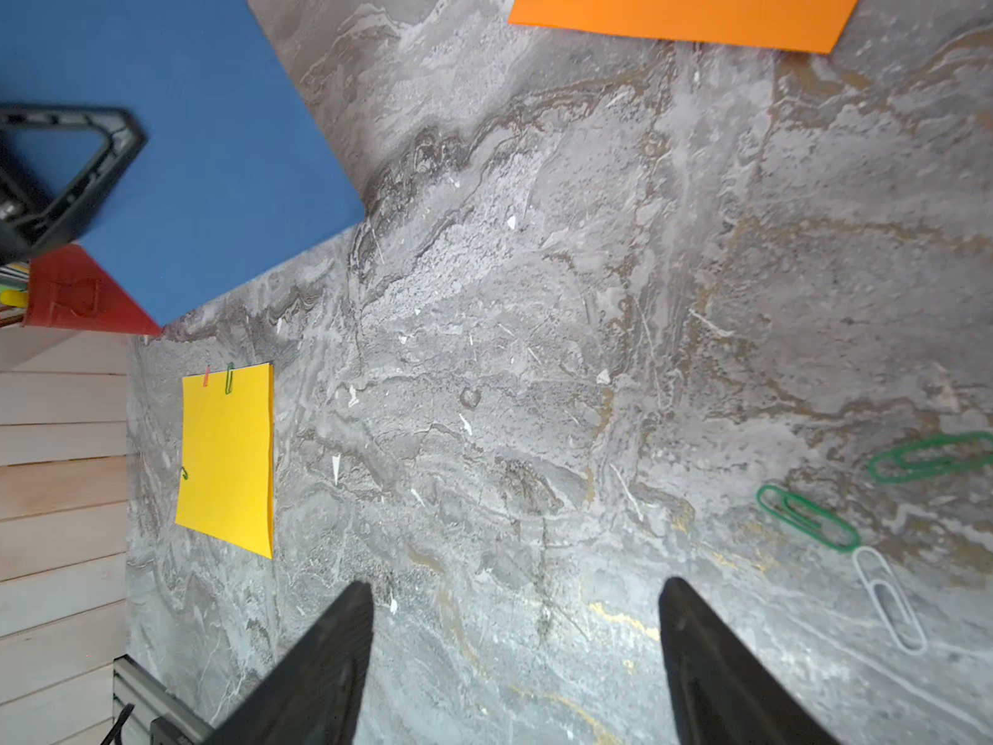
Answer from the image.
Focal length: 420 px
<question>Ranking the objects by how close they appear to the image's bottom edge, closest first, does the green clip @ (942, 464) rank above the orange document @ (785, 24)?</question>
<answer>yes</answer>
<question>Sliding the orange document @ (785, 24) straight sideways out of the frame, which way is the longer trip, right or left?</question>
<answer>left</answer>
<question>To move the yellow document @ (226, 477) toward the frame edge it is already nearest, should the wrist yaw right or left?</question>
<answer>right</answer>
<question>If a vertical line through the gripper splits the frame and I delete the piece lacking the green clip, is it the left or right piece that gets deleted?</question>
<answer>left</answer>
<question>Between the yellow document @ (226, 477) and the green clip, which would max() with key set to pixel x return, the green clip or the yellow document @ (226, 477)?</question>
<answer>the green clip</answer>
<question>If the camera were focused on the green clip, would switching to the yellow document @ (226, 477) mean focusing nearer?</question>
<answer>no</answer>
